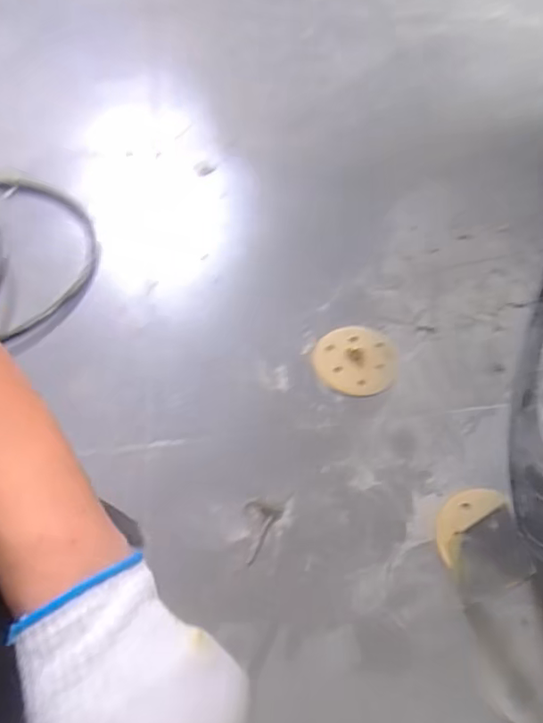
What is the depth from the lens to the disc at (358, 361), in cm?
80.6
